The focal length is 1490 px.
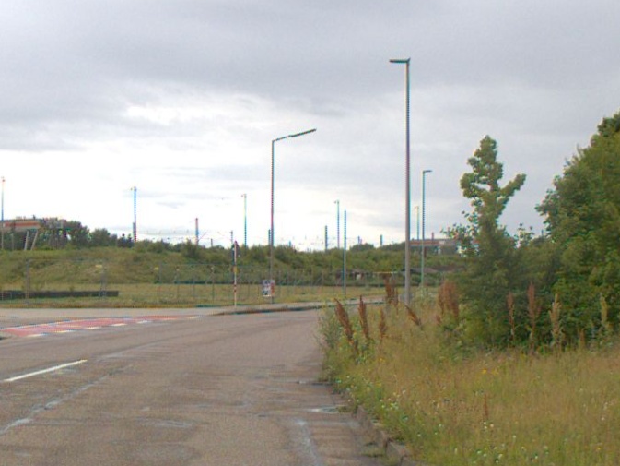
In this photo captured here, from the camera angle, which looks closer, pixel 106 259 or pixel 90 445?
pixel 90 445

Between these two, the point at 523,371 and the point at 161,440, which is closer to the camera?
the point at 161,440

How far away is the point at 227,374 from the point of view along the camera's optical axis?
23.4 meters

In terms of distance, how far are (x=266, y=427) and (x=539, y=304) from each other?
29.5 feet

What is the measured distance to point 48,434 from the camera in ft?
45.1

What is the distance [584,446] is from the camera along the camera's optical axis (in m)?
10.9

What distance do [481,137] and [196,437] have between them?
33617 millimetres

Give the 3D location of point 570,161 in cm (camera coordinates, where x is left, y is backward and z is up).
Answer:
(-1335, -7948, 346)

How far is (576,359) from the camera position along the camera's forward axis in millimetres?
18852

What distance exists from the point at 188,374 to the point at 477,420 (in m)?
10.8

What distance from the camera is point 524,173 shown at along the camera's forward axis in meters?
46.7

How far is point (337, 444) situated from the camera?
1395 cm

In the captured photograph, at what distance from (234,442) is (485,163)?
3370cm

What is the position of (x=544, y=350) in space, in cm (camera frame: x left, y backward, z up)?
(-292, -1922, -141)

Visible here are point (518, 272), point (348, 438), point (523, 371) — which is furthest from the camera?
point (518, 272)

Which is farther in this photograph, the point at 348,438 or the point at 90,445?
the point at 348,438

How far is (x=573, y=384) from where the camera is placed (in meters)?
15.5

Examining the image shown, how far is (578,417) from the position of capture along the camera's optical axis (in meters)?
13.0

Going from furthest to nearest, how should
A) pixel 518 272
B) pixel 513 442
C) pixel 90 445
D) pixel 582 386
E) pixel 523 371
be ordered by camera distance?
pixel 518 272 > pixel 523 371 > pixel 582 386 > pixel 90 445 > pixel 513 442

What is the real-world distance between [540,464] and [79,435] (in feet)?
16.7

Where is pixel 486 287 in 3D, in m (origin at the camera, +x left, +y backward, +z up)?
(-2.68, -23.38, -0.81)

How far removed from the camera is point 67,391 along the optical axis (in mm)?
18812

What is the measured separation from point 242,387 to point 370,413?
16.0 feet
